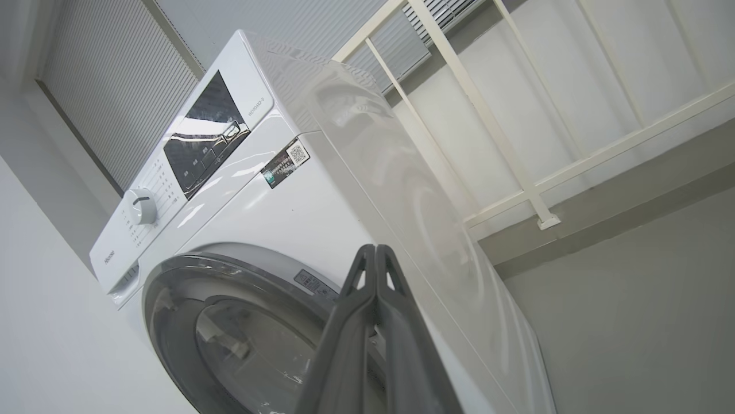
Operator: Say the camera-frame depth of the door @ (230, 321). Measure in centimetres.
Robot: 47.2
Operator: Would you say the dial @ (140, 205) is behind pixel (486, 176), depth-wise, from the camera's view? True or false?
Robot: False
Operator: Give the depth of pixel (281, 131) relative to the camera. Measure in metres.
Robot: 0.292
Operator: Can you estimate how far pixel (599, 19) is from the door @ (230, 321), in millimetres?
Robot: 1219
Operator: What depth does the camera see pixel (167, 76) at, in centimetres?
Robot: 147.4
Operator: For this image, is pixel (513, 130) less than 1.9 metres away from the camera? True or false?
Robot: True
